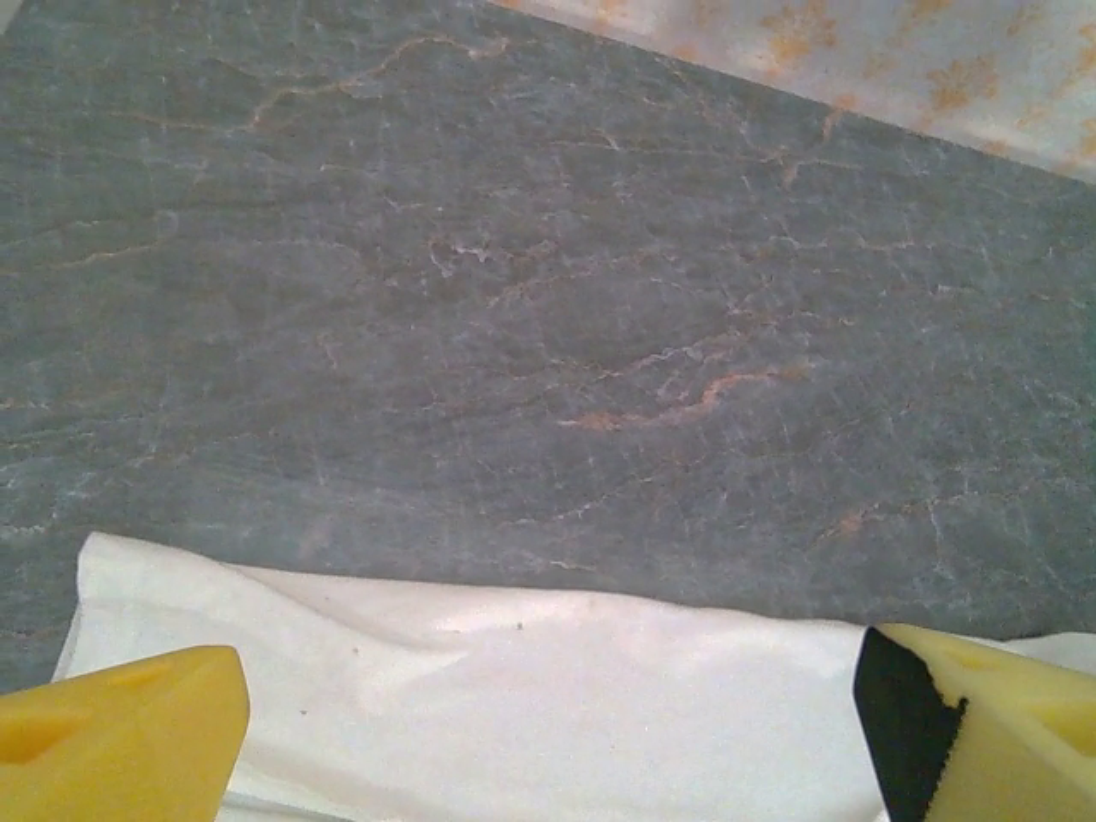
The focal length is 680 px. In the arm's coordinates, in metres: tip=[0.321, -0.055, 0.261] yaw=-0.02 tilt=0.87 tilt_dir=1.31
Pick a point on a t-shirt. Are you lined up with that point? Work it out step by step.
T-shirt: at (514, 702)
Going straight down, the gripper lands at: (411, 681)
Gap right in the image ≈ 0.049 m
Gap up in the image ≈ -0.010 m
Image right, in the arm's axes = (cos(yaw), sin(yaw)) = (cos(-0.02), sin(-0.02)) = (1.000, -0.020)
Image up, in the arm's axes = (-sin(yaw), cos(yaw)) = (0.020, 1.000)
Move = gap right · image right + gap up · image up = 0.049 · (1.000, -0.020) + (-0.010) · (0.020, 1.000) = (0.049, -0.011) m
Target = tip + move = (0.321, -0.055) + (0.049, -0.011) = (0.370, -0.066) m
Length of the move = √(0.049² + (-0.011)²) = 0.050 m
Lined up (within 0.02 m)? 0.050 ≥ 0.02, so no
